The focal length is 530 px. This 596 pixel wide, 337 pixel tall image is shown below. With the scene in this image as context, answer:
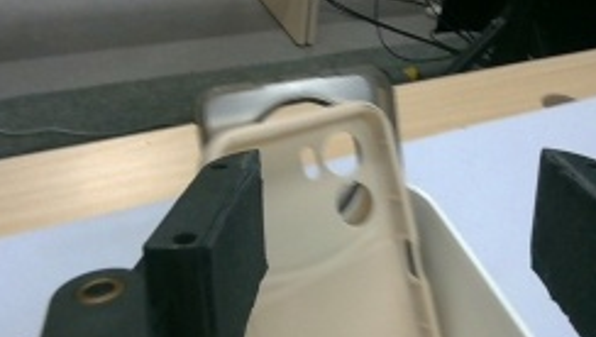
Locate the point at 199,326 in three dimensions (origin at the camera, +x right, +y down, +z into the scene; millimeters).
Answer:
(-13, 21, 75)

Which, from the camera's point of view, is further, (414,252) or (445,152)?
(445,152)

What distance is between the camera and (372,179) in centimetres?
21.7

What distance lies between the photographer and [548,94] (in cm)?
52.1

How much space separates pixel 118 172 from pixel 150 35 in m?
1.592

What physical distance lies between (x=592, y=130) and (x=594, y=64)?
0.596 ft

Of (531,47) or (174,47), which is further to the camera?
(174,47)

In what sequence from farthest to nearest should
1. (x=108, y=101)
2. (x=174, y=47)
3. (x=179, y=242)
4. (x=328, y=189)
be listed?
(x=174, y=47) > (x=108, y=101) > (x=328, y=189) > (x=179, y=242)

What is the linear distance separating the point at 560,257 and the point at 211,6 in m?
2.111

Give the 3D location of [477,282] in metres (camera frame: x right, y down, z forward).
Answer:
(0.068, 0.043, 0.195)

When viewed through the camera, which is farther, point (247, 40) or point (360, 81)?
point (247, 40)

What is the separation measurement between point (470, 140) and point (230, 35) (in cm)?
159.3

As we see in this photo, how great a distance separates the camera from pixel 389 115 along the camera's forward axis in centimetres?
21.1

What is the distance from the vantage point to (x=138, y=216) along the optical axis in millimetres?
338

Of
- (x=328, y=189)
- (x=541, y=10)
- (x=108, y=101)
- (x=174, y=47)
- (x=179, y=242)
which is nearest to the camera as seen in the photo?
(x=179, y=242)

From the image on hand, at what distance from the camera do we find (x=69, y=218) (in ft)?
1.190

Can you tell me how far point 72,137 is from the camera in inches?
56.81

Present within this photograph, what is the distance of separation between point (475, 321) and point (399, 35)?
1.887 m

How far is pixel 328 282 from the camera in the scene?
8.21 inches

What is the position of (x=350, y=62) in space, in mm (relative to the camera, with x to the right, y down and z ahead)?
(184, -368, 1816)

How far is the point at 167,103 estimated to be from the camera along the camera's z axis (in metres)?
1.582

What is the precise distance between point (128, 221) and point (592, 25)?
53.77 inches

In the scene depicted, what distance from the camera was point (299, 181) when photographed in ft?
0.658
